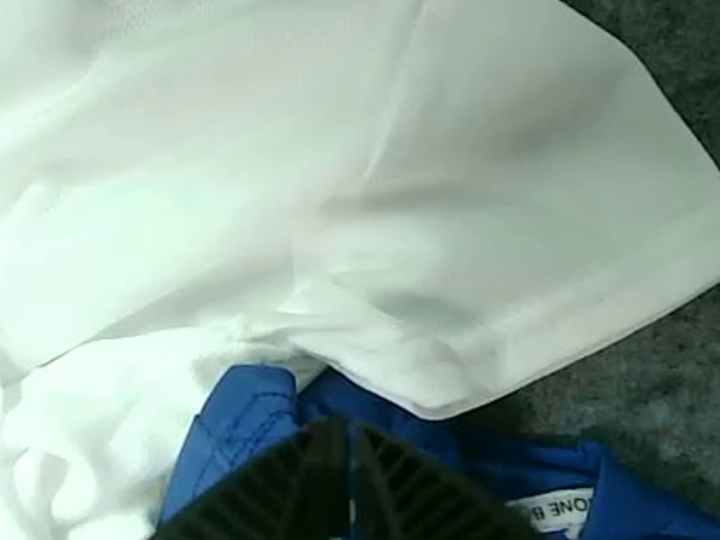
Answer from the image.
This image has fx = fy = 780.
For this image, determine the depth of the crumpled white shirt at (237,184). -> About 183mm from the camera.
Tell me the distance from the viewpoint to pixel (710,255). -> I'd estimate 181mm.
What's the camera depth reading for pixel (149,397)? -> 172mm or so.
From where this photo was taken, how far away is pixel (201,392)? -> I'd say 168mm.
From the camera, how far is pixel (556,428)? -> I'd say 204mm.
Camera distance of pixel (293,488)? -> That's 110mm.
